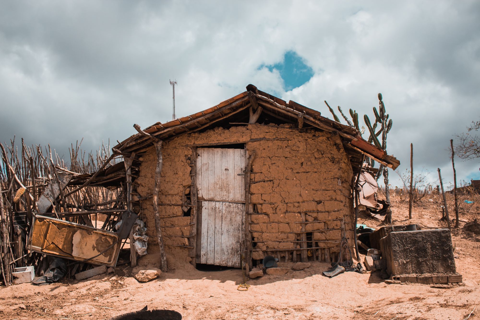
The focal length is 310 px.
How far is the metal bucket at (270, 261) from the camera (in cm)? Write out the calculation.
Endpoints: (262, 261), (278, 261)
Physical size ≈ 30.1 cm
Size in pixels = 278 - 262 = 16 px
Distance from the camera = focal length * physical size / size in pixels = 310 * 30.1 / 16 = 583.2 cm
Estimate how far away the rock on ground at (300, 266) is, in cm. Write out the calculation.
Endpoints: (292, 266), (310, 265)
Physical size ≈ 34.7 cm
Size in pixels = sqrt((310 - 292)^2 + (266 - 265)^2) = 18 px
Distance from the camera = focal length * physical size / size in pixels = 310 * 34.7 / 18 = 597.6 cm
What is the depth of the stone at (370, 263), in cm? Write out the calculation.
Endpoints: (367, 255), (371, 270)
Physical size ≈ 32.0 cm
Size in pixels = sqrt((371 - 367)^2 + (270 - 255)^2) = 16 px
Distance from the camera = focal length * physical size / size in pixels = 310 * 32.0 / 16 = 620.0 cm
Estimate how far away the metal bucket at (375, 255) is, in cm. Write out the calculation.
Endpoints: (367, 254), (381, 254)
Physical size ≈ 28.4 cm
Size in pixels = 381 - 367 = 14 px
Distance from the camera = focal length * physical size / size in pixels = 310 * 28.4 / 14 = 628.9 cm
